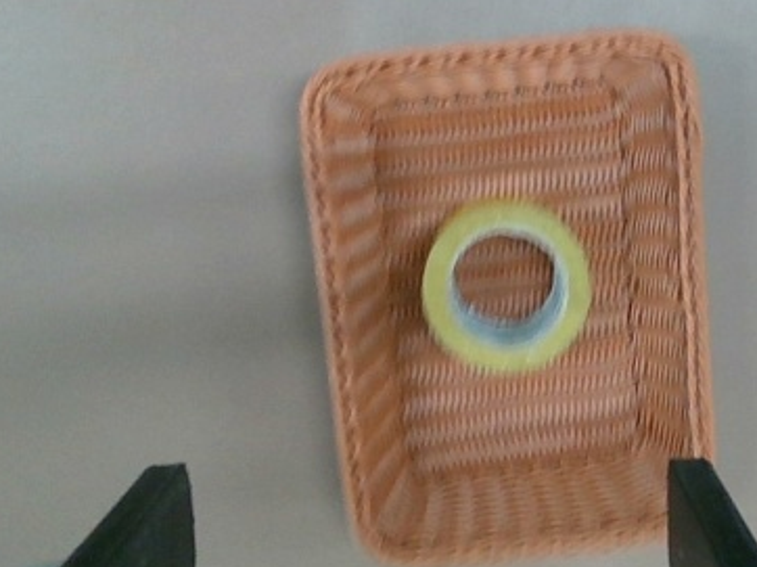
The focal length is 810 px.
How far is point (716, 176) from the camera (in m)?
0.560
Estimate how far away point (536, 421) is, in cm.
58.2
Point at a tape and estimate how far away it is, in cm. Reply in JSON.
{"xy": [505, 346], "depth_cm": 54.7}
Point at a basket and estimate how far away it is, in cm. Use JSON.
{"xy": [471, 465], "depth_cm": 58.7}
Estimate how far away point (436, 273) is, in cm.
54.0
